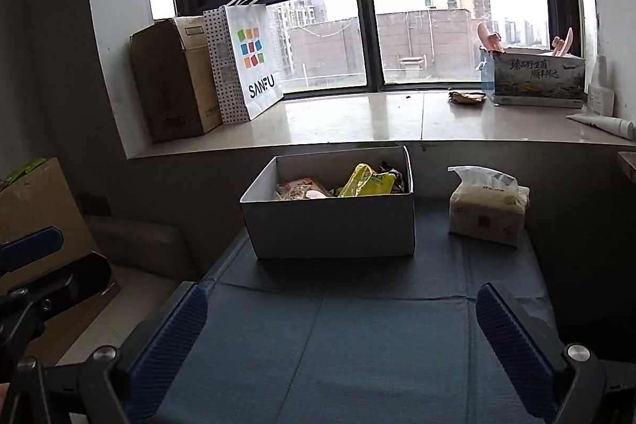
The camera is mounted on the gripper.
Is the strip of image to the left of the tissue pack narrower than the strip to its right?

no

If the arm carries something sideways from the tissue pack to the yellow pouch, which direction does it move across the picture, right or left?

left

